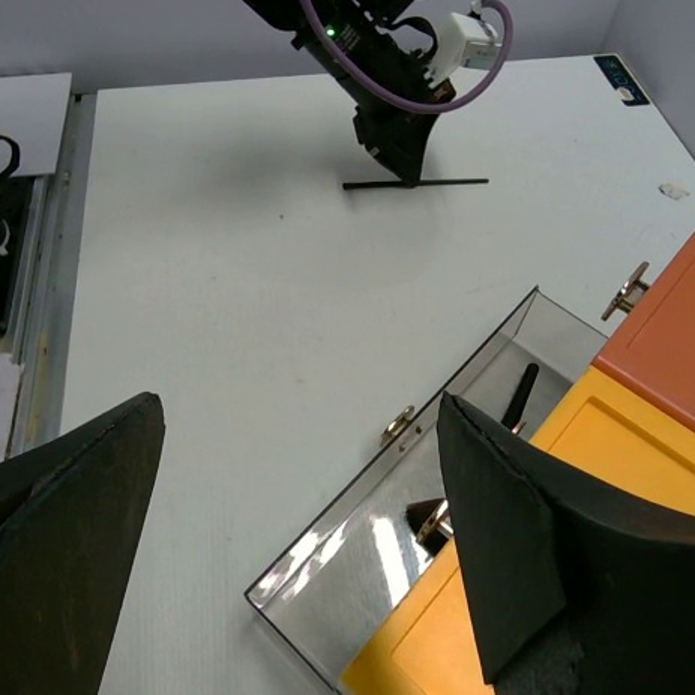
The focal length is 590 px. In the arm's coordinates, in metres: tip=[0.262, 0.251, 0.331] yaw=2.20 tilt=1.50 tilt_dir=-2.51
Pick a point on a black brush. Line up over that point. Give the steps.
Black brush: pixel (520, 397)
Spot straight below the gripper: (296, 627)
Offset right in the picture ≈ 0.186 m
Offset up in the picture ≈ 0.180 m
Picture right, in the arm's axes = (cos(yaw), sin(yaw)) = (cos(2.20), sin(2.20)) = (-0.589, 0.808)
Picture up, in the arm's axes = (-sin(yaw), cos(yaw)) = (-0.808, -0.589)
Move = offset right × picture right + offset up × picture up = 0.186 × (-0.589, 0.808) + 0.180 × (-0.808, -0.589) = (-0.255, 0.044) m
Goal = tip + move = (0.262, 0.251) + (-0.255, 0.044) = (0.007, 0.295) m
Distance to move = √((-0.255)² + 0.044²) = 0.259 m
Lined up before the move (within 0.02 m)? 0.259 ≥ 0.02, so no
